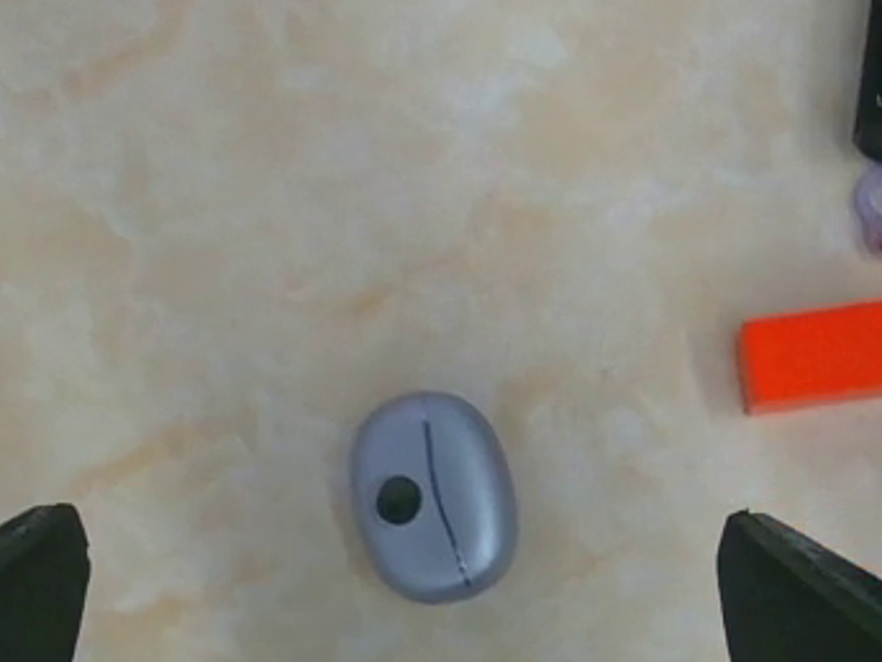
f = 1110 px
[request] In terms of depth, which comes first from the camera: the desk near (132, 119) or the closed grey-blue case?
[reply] The closed grey-blue case
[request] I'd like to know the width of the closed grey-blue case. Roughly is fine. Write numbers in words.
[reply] Five centimetres
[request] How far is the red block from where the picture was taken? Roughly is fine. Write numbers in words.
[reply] Thirty-one centimetres
